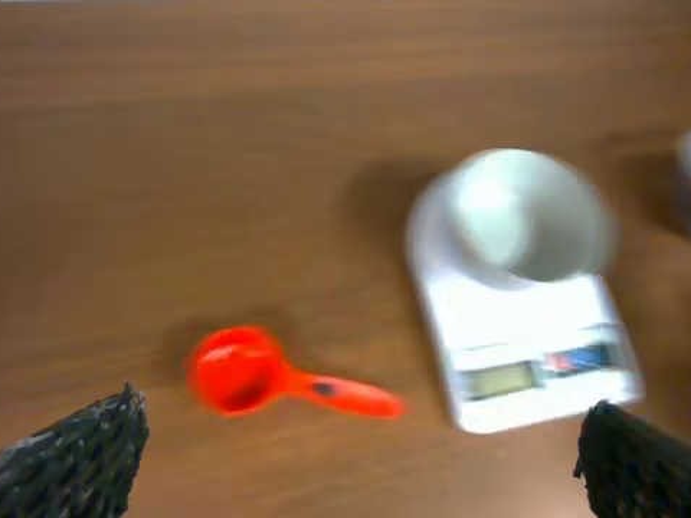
Judging from the image, how far is the surface at 369,255 from the surface at 347,297 in inches? Just the number.
2
Distance between the surface at 621,268 and the surface at 343,59 please
Report lengths in inches. Just the number.
14
From the camera, how far is the surface at 347,297 in inches? Just the number.
15
Distance of the surface at 631,186 from the lens in inches? Just the number.
19
What is the depth value of the surface at 624,305 in inches? Just the number.
17
